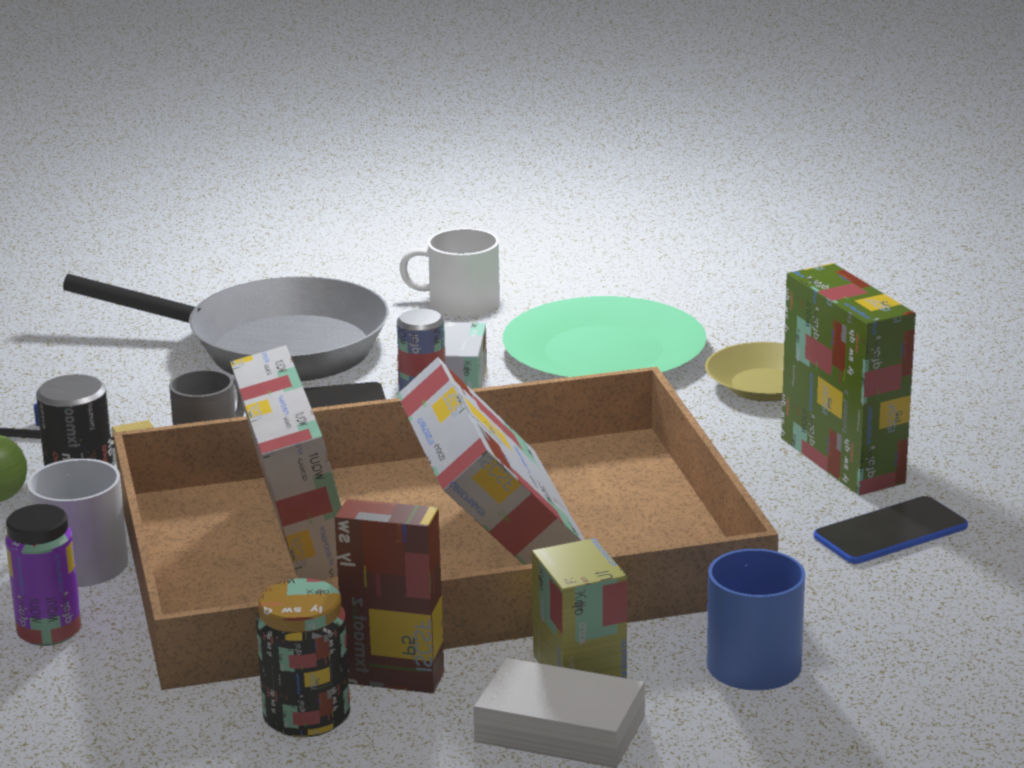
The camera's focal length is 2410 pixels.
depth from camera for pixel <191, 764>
Maybe 2.12 m.
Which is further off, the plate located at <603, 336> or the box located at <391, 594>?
The plate is further away.
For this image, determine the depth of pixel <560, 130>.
Somewhere near 3.62 m.
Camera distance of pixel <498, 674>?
Somewhere near 2.18 m.
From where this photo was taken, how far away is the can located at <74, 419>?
The depth is 2.55 m.
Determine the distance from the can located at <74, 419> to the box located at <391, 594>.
0.53 m
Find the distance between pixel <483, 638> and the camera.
I'd say 2.29 m.
